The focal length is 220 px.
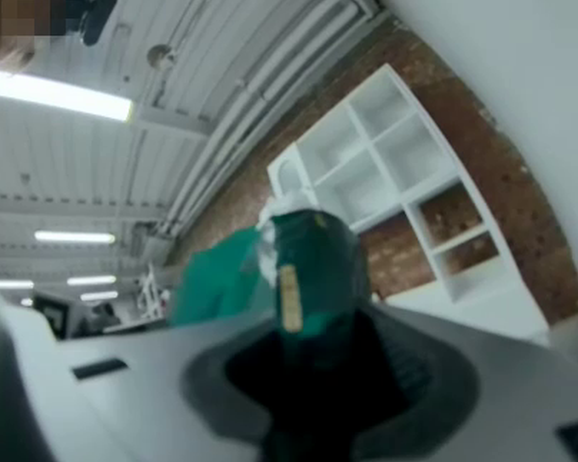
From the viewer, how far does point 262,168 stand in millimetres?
2044

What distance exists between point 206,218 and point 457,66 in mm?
3164

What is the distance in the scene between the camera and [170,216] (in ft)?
9.759

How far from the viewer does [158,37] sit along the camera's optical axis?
1167 millimetres

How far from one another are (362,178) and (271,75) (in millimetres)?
1127

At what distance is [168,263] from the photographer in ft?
15.271

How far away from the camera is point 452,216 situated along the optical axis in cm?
91.5

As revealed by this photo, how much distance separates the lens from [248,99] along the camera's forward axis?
151.5 centimetres

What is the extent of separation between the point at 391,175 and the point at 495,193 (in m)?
0.550

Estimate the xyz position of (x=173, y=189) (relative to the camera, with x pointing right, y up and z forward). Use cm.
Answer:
(-172.2, 56.8, 308.1)

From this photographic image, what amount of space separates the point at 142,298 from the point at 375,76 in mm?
5390

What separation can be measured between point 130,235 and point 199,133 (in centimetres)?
267.6

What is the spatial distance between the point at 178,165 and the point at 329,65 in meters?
2.179

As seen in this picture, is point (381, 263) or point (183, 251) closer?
point (381, 263)

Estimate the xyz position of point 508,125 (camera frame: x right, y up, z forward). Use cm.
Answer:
(97.0, 45.0, 58.5)

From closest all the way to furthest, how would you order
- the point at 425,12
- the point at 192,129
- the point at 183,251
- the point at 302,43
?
the point at 425,12 → the point at 302,43 → the point at 192,129 → the point at 183,251

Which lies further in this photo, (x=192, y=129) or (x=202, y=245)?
(x=202, y=245)

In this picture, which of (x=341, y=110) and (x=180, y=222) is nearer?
(x=341, y=110)

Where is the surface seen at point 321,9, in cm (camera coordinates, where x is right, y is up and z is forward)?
(13.2, 133.0, 89.8)

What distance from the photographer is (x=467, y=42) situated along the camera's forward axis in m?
0.455

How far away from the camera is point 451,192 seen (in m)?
0.906

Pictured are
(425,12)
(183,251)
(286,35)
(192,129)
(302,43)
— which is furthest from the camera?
(183,251)

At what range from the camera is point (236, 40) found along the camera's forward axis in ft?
4.418
